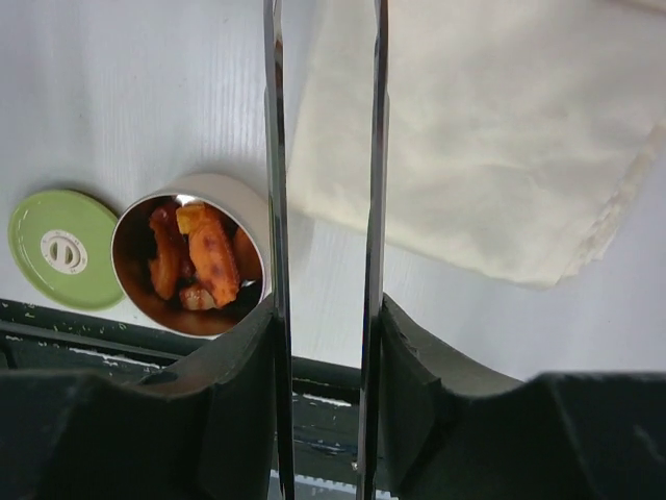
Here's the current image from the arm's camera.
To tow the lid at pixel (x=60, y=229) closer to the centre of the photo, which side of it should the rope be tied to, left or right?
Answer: Right
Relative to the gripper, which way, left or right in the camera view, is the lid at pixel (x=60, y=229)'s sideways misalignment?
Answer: Left
